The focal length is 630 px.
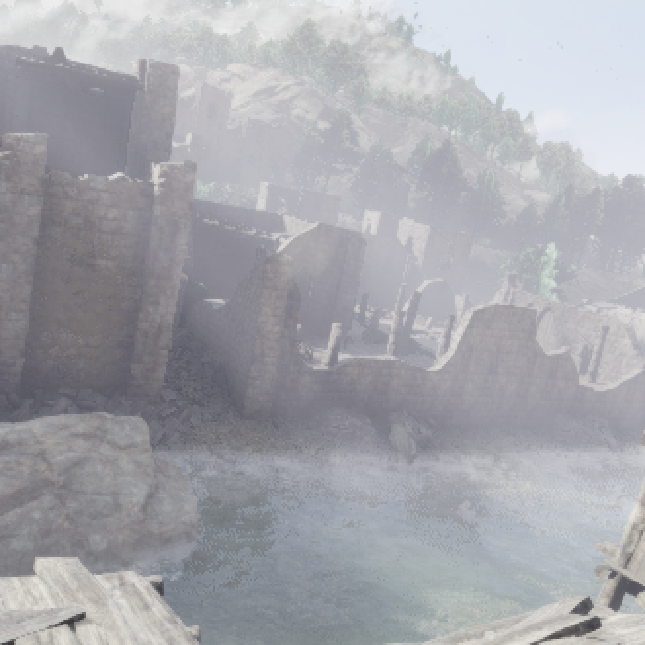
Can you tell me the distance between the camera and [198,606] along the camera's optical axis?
15715mm

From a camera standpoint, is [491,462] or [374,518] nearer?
[374,518]

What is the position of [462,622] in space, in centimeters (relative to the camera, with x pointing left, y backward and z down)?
(-401, -1752, 862)

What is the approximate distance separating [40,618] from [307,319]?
33.2m

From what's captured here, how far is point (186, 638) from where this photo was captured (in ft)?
19.2

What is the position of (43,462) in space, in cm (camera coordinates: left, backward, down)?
(701, -1572, 356)

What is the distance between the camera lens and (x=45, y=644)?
5.34 metres

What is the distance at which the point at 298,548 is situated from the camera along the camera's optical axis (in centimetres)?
1966

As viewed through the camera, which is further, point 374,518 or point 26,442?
point 374,518

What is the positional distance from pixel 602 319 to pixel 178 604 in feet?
128

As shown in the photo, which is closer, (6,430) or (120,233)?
(6,430)

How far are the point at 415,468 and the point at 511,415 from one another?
1030cm

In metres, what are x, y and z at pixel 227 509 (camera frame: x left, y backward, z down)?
(3.18, -20.91, 6.35)

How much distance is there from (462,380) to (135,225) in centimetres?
1851

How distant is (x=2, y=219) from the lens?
68.6 ft

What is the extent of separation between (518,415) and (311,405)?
13836mm

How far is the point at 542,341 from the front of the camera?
164 feet

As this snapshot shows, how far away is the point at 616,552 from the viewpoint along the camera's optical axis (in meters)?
12.6

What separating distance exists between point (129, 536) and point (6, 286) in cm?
1029

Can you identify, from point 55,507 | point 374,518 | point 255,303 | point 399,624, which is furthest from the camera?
point 255,303

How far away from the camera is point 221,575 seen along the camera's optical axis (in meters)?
17.3

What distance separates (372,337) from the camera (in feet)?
136

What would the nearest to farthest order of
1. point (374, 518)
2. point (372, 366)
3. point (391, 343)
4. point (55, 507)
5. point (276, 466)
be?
1. point (55, 507)
2. point (374, 518)
3. point (276, 466)
4. point (372, 366)
5. point (391, 343)
